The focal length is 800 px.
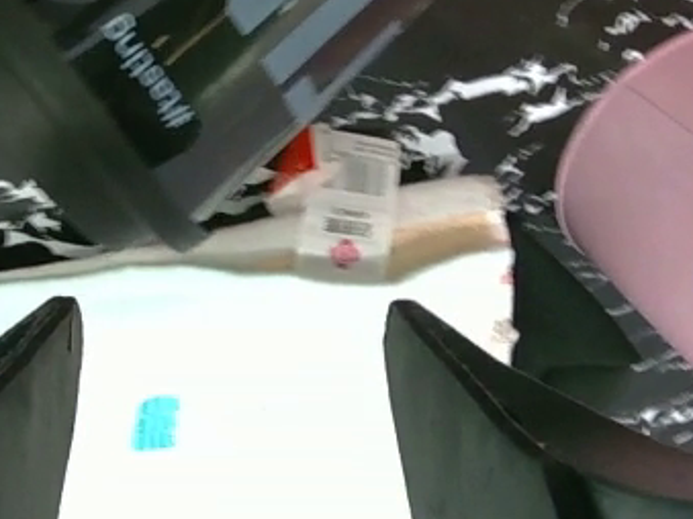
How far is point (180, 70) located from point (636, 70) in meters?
0.200

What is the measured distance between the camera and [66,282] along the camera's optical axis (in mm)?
244

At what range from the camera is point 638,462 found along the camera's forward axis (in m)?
0.078

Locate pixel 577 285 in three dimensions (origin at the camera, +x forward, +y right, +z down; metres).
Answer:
(0.318, 0.086, 0.009)

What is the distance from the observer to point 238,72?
0.481 feet

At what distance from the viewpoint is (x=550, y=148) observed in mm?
300

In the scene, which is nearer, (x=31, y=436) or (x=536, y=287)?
(x=31, y=436)

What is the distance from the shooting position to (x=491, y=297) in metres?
0.281

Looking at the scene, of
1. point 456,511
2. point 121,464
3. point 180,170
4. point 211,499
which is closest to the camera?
point 456,511

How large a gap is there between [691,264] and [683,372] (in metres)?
0.184

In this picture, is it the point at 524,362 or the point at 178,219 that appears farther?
the point at 524,362

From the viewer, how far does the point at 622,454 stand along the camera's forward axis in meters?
0.081

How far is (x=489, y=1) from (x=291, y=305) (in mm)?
115

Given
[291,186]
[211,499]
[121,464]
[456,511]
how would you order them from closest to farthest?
[456,511] → [291,186] → [121,464] → [211,499]

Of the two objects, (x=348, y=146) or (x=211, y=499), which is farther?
(x=211, y=499)

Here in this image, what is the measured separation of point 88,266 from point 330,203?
0.080m

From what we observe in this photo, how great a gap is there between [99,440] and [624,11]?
0.231 meters

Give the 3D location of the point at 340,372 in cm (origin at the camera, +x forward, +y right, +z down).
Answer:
(28.1, -0.3, 3.9)

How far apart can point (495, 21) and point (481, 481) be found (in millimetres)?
197

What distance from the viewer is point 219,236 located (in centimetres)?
25.4

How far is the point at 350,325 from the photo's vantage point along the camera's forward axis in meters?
0.267

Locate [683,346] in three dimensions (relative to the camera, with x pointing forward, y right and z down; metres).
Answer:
(0.278, 0.108, 0.028)

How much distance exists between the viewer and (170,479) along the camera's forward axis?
0.295 m
